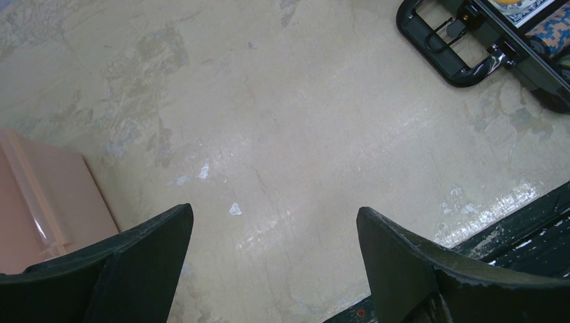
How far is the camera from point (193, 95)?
1.400ft

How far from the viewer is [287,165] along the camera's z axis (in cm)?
39.1

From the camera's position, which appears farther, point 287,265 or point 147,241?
point 287,265

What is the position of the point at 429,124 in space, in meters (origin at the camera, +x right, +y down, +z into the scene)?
(0.178, -0.048, 0.365)

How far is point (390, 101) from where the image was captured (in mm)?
376

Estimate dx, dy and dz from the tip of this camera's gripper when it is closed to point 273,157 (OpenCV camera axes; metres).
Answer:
(-0.014, -0.031, 0.247)

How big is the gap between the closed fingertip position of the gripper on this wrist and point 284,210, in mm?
240

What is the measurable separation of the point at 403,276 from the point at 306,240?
0.970 feet

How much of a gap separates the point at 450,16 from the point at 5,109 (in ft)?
2.308

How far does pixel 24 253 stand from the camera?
0.924 ft

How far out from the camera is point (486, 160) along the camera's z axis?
1.145 ft

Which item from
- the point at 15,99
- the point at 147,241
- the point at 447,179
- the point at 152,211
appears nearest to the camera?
the point at 147,241

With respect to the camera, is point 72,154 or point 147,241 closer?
point 147,241

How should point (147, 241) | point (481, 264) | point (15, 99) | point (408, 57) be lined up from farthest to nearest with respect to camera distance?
point (15, 99) → point (408, 57) → point (147, 241) → point (481, 264)

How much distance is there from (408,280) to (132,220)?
1.414ft

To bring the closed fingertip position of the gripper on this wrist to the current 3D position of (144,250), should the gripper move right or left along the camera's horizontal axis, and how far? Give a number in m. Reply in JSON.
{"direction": "left", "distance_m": 0.041}

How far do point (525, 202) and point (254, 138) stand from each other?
0.342 meters

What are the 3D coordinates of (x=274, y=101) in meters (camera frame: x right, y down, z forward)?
(-0.019, -0.085, 0.404)

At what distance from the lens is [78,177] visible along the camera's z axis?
40.1 centimetres

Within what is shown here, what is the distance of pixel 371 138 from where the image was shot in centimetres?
37.6

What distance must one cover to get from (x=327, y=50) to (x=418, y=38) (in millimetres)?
115

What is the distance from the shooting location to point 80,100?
0.462 metres

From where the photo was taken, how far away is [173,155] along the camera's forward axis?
1.386 feet

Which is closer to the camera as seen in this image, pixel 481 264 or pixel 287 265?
pixel 481 264

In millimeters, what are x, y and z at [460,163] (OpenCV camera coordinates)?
(212, 1, 354)

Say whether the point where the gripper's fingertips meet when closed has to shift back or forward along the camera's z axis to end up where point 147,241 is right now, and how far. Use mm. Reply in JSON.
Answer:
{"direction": "back", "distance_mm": 49}

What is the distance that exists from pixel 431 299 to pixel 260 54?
1.310 ft
